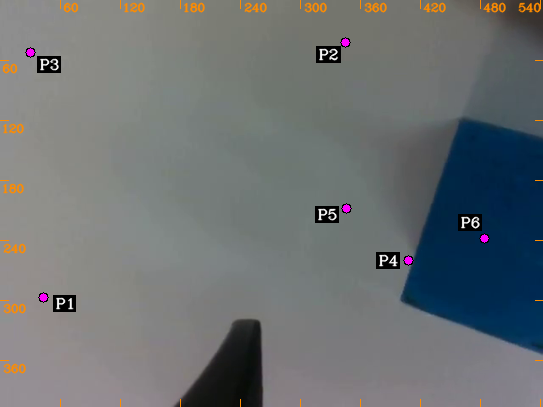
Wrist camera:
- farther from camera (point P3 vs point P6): Point P3.
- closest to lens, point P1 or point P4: Point P4.
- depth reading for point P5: 188mm.
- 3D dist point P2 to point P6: 87mm.
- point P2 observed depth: 179mm.
